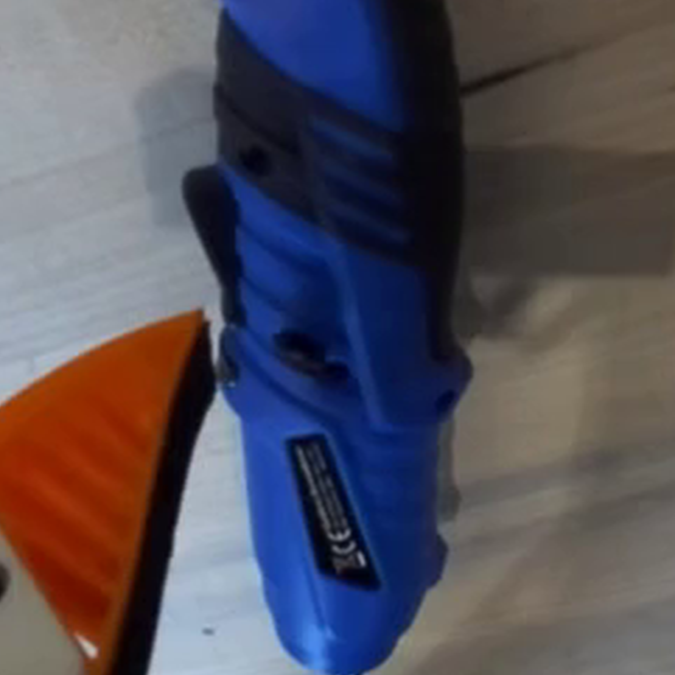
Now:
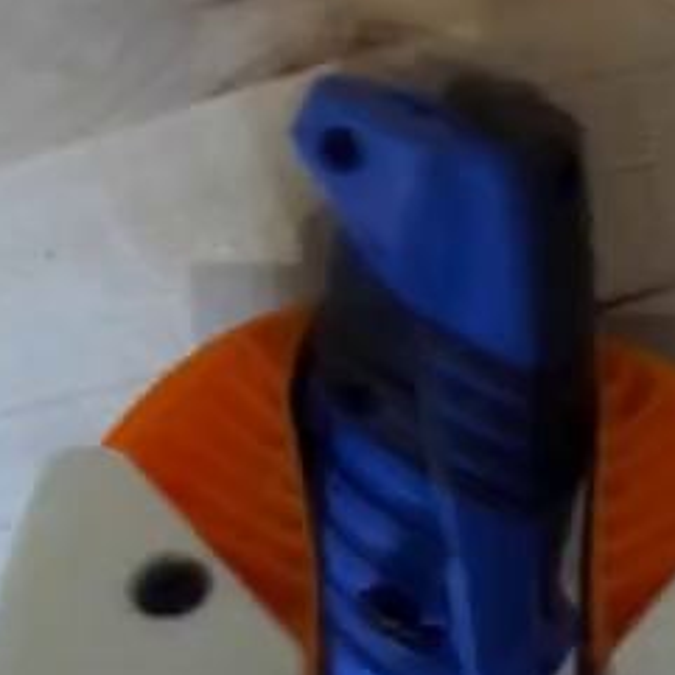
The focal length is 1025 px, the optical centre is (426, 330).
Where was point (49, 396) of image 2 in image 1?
[4, 180]
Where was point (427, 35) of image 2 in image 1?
out of view
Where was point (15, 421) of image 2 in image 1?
out of view
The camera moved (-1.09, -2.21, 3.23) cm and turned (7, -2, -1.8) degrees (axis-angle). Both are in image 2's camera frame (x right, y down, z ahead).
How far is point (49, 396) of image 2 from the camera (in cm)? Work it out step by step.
Match in image 1: (4, 180)
Lens distortion: small
With the camera's turn undone = (4, 180) rotated by (-7, 2, 1.8) degrees = (52, 295)
Parallax in y = 295 - 396 = -101 px
Pixels from centre = 295 - 330 = -35 px
Depth = (focal length * move down - pixels from centre * move ahead) / parallax = (1025 * (-2.21) - (-35) * 3.23) / (-101) = (-2265.25 - (-113.05)) / (-101) = -2152.2 / (-101) = 21.3 cm
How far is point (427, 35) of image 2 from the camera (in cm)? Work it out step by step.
Match in image 1: out of view, so can't triangulate
Estimated depth ~ 17.4 cm
